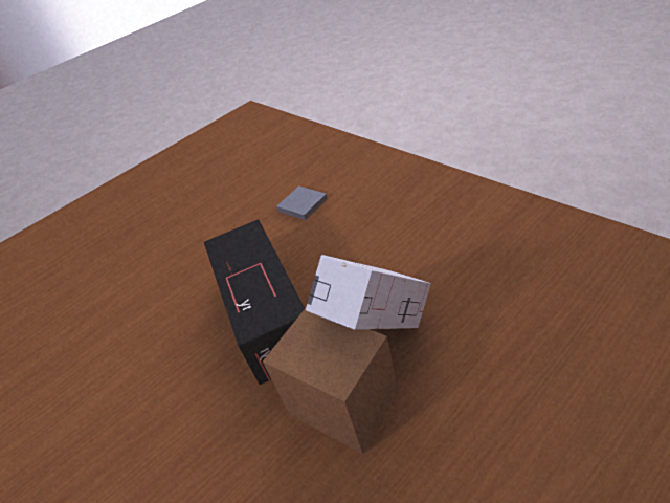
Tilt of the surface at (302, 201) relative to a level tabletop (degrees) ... 0°
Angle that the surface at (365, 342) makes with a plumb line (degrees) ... 90°
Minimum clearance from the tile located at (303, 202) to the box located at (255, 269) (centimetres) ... 7 centimeters
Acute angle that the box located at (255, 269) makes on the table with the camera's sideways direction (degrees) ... 67°
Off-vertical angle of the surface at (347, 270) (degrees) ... 49°
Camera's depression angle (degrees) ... 41°
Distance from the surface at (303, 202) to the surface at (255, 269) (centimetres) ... 18 centimeters
